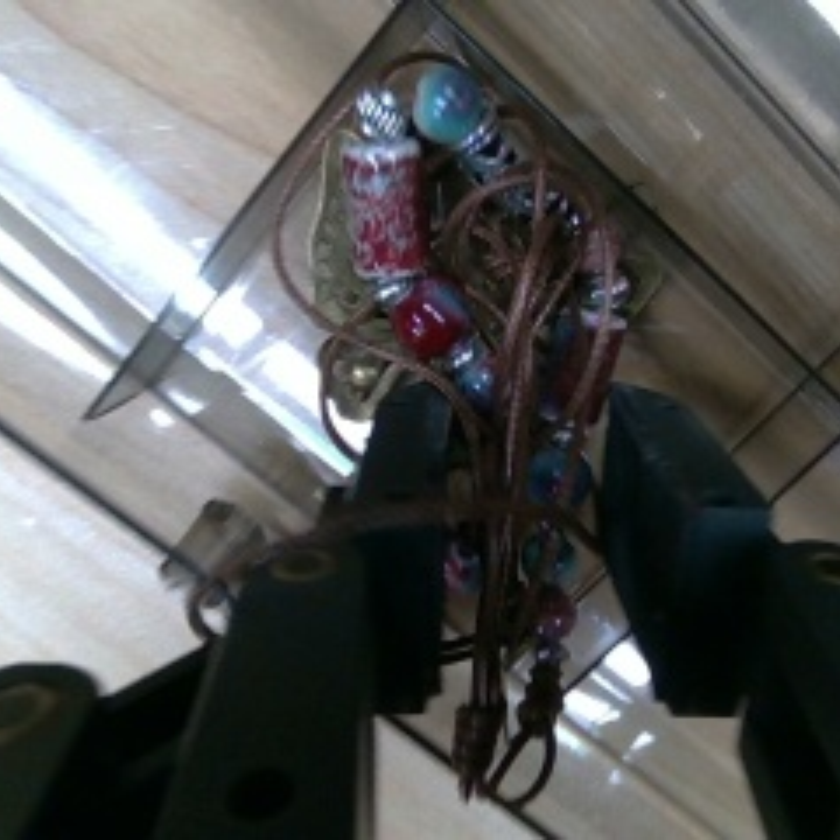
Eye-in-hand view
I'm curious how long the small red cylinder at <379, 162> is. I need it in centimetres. Around 1.6 cm, longest side.
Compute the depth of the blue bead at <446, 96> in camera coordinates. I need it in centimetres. 8.9 cm, roughly.
